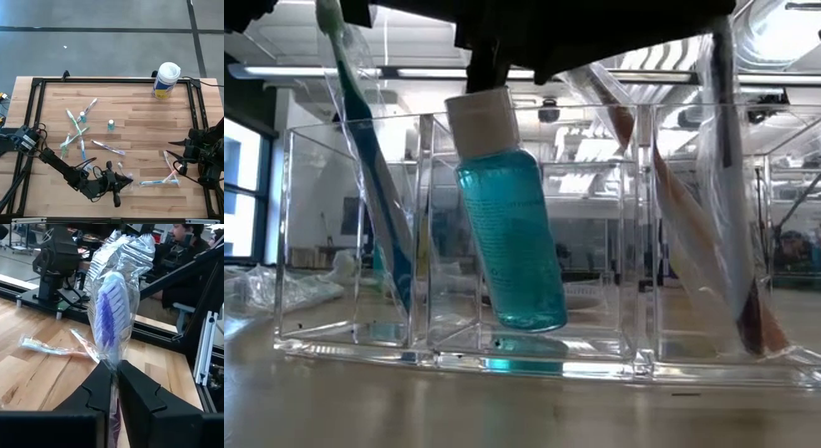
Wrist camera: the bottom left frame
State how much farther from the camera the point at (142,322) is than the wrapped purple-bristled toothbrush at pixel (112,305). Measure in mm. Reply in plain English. My estimate is 459 mm.
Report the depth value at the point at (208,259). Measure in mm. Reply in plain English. Roughly 405 mm.
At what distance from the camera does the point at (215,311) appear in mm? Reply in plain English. Looks like 442 mm.
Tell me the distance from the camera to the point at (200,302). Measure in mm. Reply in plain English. 447 mm, roughly.
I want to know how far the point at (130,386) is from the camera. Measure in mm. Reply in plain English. Close to 78 mm.
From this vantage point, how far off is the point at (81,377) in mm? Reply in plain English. It's 319 mm away.
